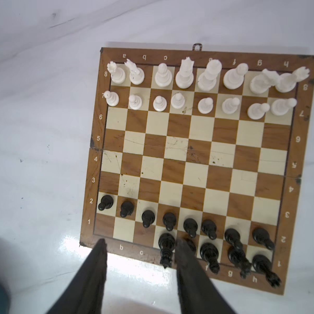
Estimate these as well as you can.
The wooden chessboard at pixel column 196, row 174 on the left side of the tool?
Nope.

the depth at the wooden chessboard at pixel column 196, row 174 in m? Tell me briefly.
Maybe 0.202 metres.

